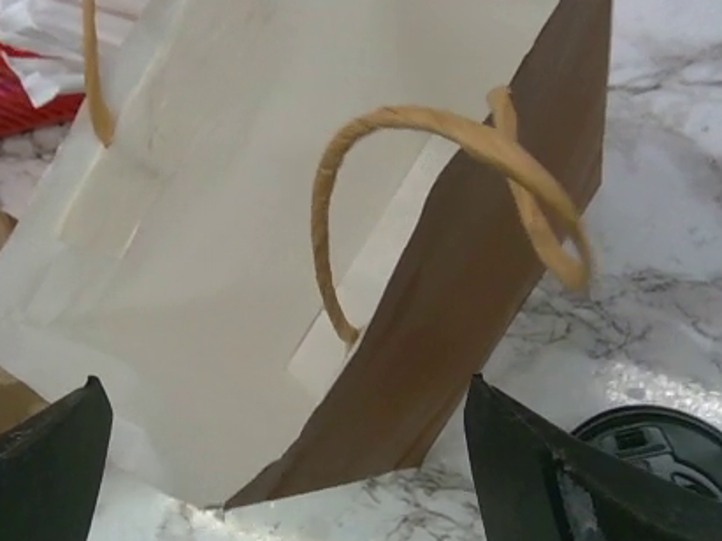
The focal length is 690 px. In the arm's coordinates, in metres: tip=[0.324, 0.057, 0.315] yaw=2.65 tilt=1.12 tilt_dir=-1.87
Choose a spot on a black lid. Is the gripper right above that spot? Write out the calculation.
Black lid: at (663, 440)
Going straight down, the gripper lands at: (481, 434)
Offset right in the image ≈ 0.089 m
Offset up in the image ≈ -0.008 m
Image right, in the arm's axes = (cos(yaw), sin(yaw)) = (cos(2.65), sin(2.65)) = (-0.882, 0.472)
Image up, in the arm's axes = (-sin(yaw), cos(yaw)) = (-0.472, -0.882)
Move = offset right × image right + offset up × image up = 0.089 × (-0.882, 0.472) + (-0.008) × (-0.472, -0.882) = (-0.075, 0.049) m
New position = tip + move = (0.324, 0.057) + (-0.075, 0.049) = (0.249, 0.106) m
Distance to move = √((-0.075)² + 0.049²) = 0.090 m
Lined up (within 0.02 m)? 0.090 ≥ 0.02, so no
